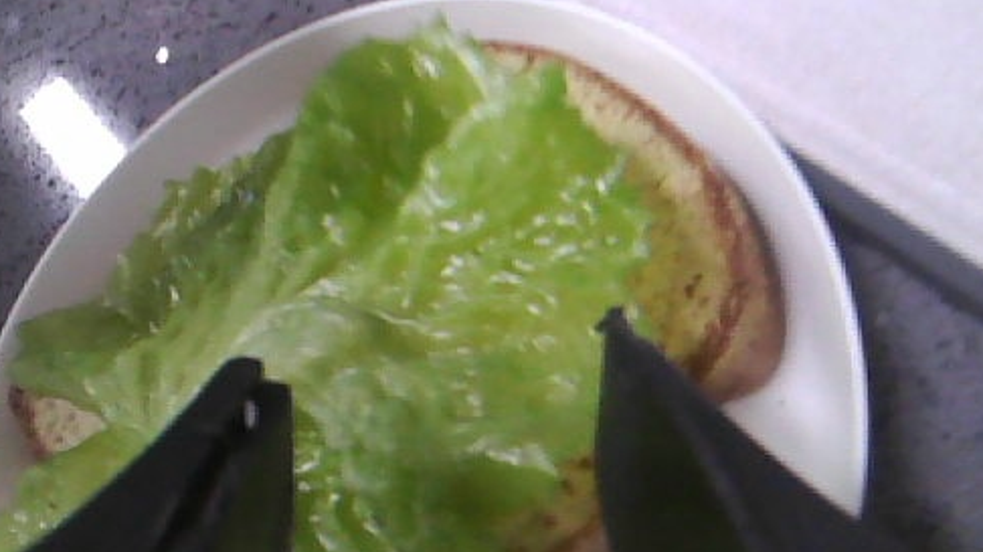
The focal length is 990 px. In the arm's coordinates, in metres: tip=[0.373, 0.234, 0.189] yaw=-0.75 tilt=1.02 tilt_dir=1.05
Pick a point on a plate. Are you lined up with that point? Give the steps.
Plate: pixel (810, 415)
Spot straight below the gripper: (552, 525)
Offset right in the image ≈ 0.040 m
Offset up in the image ≈ 0.017 m
Image right, in the arm's axes = (cos(yaw), sin(yaw)) = (cos(-0.75), sin(-0.75)) = (0.732, -0.682)
Image up, in the arm's axes = (-sin(yaw), cos(yaw)) = (0.682, 0.732)
Move = offset right * image right + offset up * image up = 0.040 * (0.732, -0.682) + 0.017 * (0.682, 0.732) = (0.041, -0.015) m
New position = tip + move = (0.373, 0.234) + (0.041, -0.015) = (0.414, 0.219) m
Distance to move = sqrt(0.041^2 + (-0.015)^2) = 0.044 m
Lined up (within 0.02 m)? 0.044 >= 0.02, so no
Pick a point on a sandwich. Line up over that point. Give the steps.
Sandwich: pixel (417, 253)
Spot straight below the gripper: (552, 525)
Offset right in the image ≈ -0.019 m
Offset up in the image ≈ 0.048 m
Image right, in the arm's axes = (cos(yaw), sin(yaw)) = (cos(-0.75), sin(-0.75)) = (0.732, -0.682)
Image up, in the arm's axes = (-sin(yaw), cos(yaw)) = (0.682, 0.732)
Move = offset right * image right + offset up * image up = -0.019 * (0.732, -0.682) + 0.048 * (0.682, 0.732) = (0.019, 0.048) m
New position = tip + move = (0.373, 0.234) + (0.019, 0.048) = (0.392, 0.282) m
Distance to move = sqrt(0.019^2 + 0.048^2) = 0.052 m
Lined up to begin with (within 0.02 m)? 0.052 >= 0.02, so no
